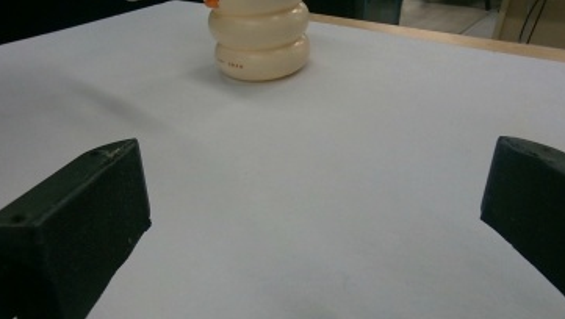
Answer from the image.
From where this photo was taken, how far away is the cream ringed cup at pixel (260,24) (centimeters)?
It's about 30.9 cm away.
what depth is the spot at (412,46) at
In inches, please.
That's 15.6 in.
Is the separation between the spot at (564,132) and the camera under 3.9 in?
No
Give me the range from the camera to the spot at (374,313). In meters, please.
I'd estimate 0.146 m.
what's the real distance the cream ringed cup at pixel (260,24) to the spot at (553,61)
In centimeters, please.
Just about 29.3 cm.
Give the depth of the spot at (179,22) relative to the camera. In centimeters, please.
About 55.6 cm from the camera.
